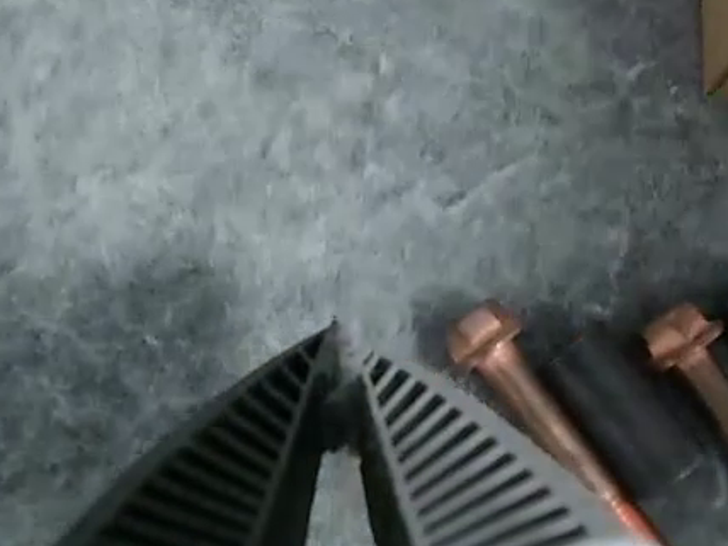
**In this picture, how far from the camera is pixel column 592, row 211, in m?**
Somewhere near 0.176 m.

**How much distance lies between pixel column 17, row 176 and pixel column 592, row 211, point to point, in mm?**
About 134 mm.

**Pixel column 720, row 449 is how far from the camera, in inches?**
Looks like 6.3 in.

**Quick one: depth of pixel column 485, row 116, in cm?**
It's 18.3 cm away.

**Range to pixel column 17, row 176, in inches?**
7.2 in.

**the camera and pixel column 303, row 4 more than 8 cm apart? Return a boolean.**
true

